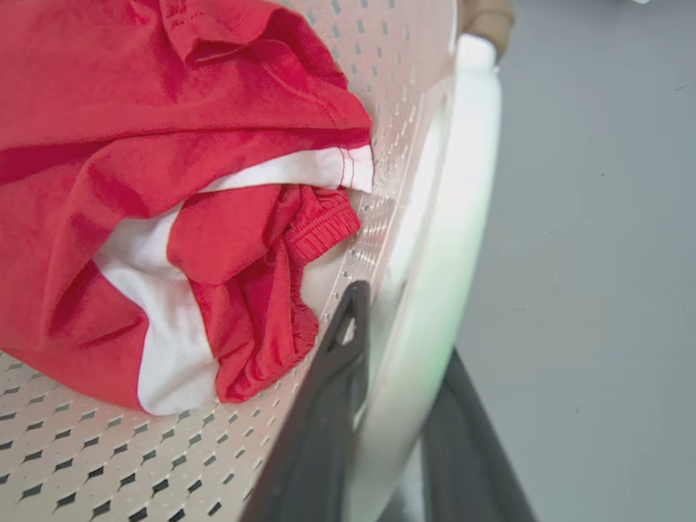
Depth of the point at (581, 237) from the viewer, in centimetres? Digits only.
45.4

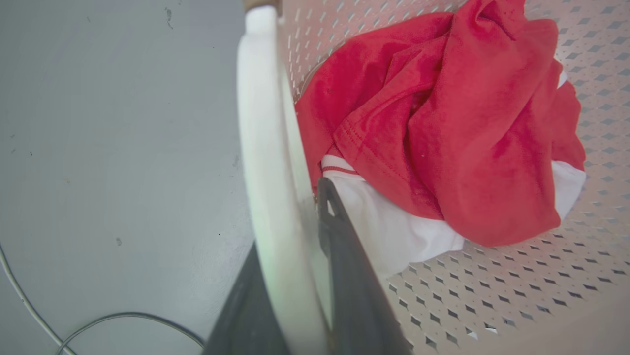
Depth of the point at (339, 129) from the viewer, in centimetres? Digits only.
21.3

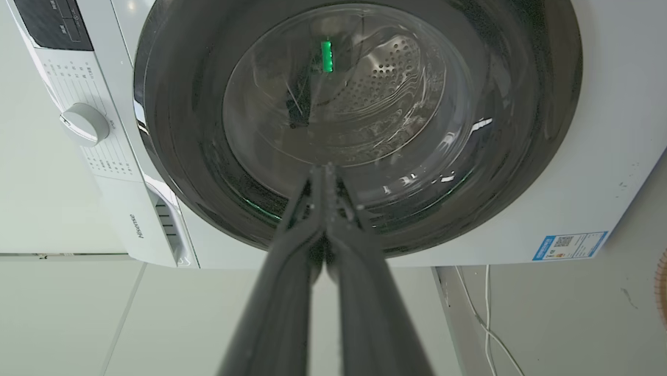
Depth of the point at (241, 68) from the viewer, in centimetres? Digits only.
37.7

